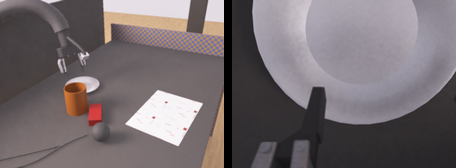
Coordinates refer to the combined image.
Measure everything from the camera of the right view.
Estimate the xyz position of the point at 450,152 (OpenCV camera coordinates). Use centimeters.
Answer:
(12.8, 8.1, 21.8)

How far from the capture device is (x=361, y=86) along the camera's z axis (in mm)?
179

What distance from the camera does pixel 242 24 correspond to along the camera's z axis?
16.4 cm

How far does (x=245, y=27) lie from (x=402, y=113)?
0.161 metres

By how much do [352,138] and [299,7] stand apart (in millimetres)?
147

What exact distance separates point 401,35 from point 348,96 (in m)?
0.074

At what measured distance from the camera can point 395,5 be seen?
0.483ft

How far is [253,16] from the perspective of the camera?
0.467 ft

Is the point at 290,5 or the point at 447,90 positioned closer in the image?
the point at 290,5

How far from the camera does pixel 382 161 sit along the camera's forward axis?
0.750 ft

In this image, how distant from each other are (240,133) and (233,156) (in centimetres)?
4.1

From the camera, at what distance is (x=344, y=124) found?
0.678 ft

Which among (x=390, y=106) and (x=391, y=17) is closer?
(x=391, y=17)

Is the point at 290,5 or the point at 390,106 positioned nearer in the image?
the point at 290,5

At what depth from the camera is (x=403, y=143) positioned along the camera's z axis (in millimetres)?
215

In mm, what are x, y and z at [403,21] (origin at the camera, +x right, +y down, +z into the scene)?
(49, -52, 152)

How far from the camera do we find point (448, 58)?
0.500 ft
